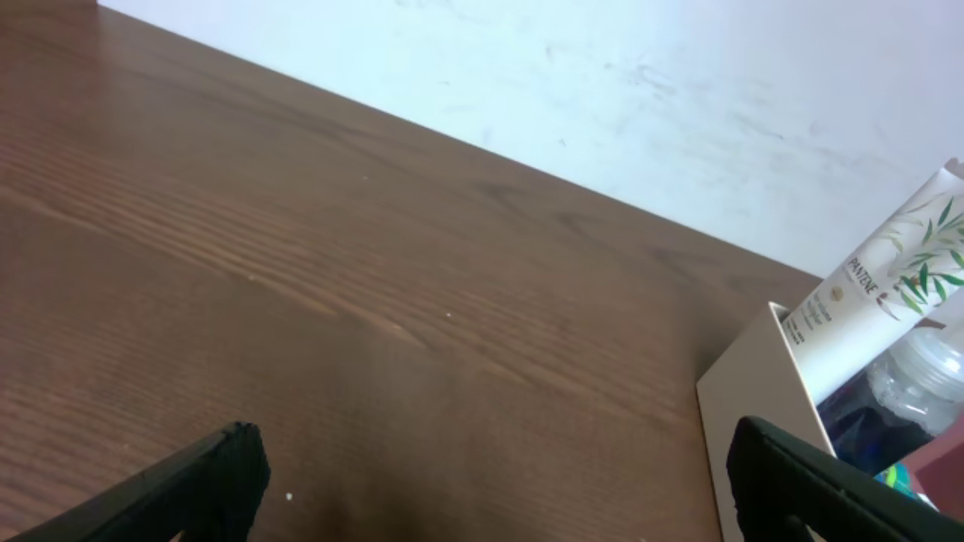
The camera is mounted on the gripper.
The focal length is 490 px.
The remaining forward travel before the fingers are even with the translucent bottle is 14 centimetres.
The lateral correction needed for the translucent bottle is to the right.
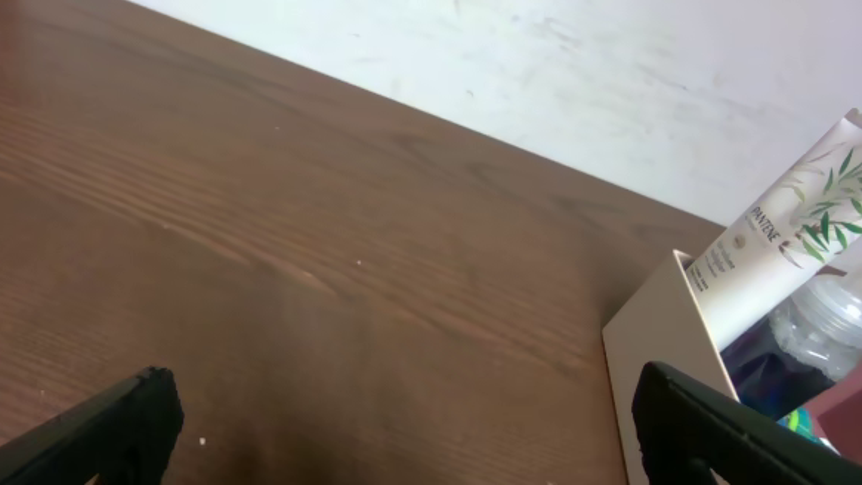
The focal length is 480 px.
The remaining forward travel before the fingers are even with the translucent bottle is 14 centimetres.
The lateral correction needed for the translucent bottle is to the right.
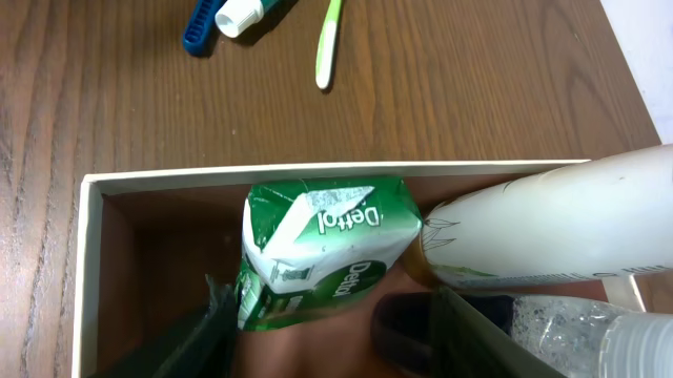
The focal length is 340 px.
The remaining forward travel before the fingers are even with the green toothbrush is 18 centimetres.
